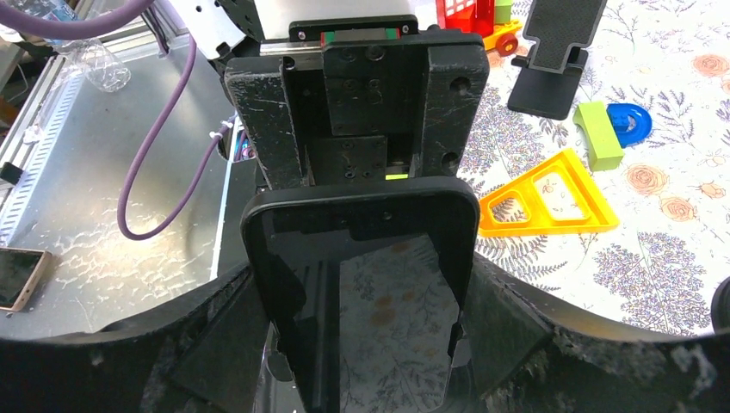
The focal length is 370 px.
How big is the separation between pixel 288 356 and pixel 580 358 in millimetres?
101

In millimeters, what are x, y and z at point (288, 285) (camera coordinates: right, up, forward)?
(-26, -24, 120)

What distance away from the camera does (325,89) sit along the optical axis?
138 mm

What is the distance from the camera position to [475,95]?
0.443ft

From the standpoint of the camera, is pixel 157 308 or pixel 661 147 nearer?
pixel 157 308

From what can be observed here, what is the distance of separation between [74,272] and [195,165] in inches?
8.04

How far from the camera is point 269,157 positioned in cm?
14.7

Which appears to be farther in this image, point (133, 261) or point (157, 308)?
point (133, 261)

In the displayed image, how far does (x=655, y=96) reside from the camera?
0.420 m

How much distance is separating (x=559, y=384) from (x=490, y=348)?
4.0cm

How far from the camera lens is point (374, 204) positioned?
0.108m

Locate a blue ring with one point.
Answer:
[628,125]

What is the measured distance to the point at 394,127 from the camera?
5.92 inches

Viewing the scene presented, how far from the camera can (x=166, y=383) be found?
0.067 m

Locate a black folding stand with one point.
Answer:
[559, 52]

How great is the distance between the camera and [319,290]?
0.122 meters

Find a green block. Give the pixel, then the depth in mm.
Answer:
(598, 133), 386 mm

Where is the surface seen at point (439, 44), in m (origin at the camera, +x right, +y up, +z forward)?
(0.025, 0.059, 0.131)

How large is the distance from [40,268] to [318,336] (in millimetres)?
539

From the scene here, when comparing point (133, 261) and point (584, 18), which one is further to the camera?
point (133, 261)
